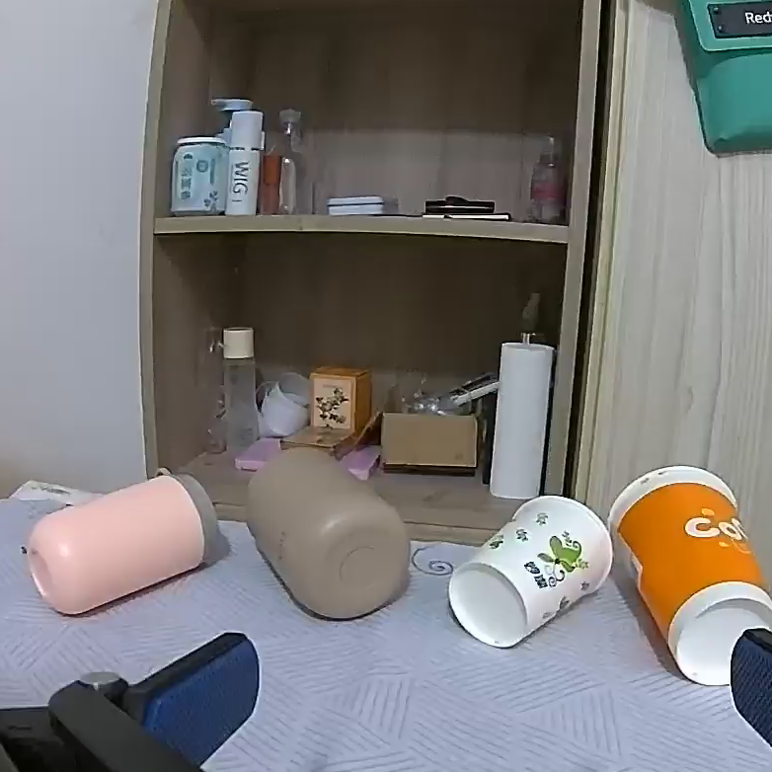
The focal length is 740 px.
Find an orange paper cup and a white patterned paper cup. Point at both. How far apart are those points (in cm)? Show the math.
Orange paper cup: at (694, 567), depth ≈ 38.3 cm
White patterned paper cup: at (530, 570), depth ≈ 38.6 cm
Gap in the image plane ≈ 8.8 cm
Depth gap = 38.6 - 38.3 = 0.3 cm
Straight-line distance = √(gap in the image plane² + depth gap²) = √(8.8² + 0.3²) = 8.8 cm
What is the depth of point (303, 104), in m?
0.924
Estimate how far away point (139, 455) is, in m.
1.180
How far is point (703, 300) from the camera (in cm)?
65.1
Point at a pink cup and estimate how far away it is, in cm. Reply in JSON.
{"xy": [119, 542], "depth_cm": 37.9}
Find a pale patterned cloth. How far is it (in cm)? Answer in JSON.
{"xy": [401, 716], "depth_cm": 33.0}
